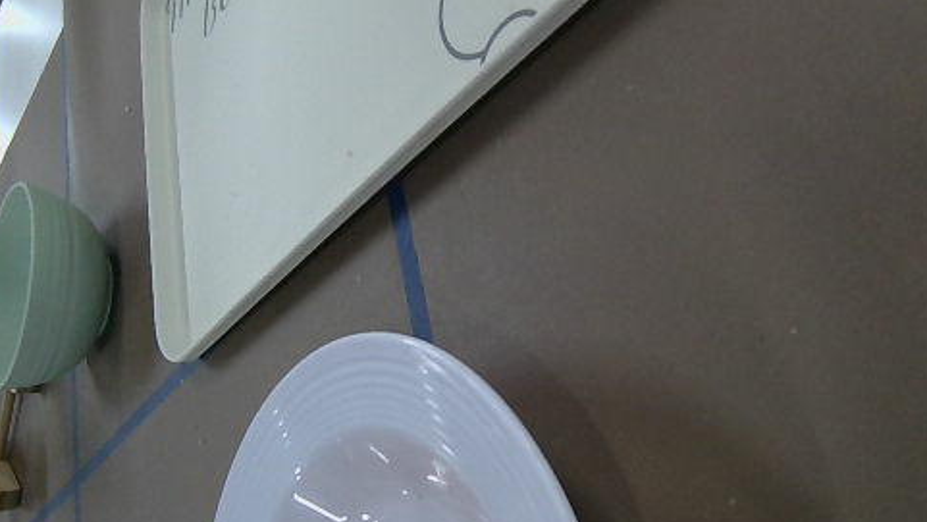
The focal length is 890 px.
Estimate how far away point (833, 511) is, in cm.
19.2
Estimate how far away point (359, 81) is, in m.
0.36
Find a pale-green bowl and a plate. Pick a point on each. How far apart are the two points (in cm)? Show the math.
Pale-green bowl: pixel (47, 305), depth ≈ 52.5 cm
Plate: pixel (388, 488), depth ≈ 29.1 cm
Offset in the image plane ≈ 24.2 cm
Depth offset = 52.5 − 29.1 = 23.4 cm
Distance = √(offset in the image plane² + depth offset²) = √(24.2² + 23.4²) = 33.7 cm
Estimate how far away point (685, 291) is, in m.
0.23
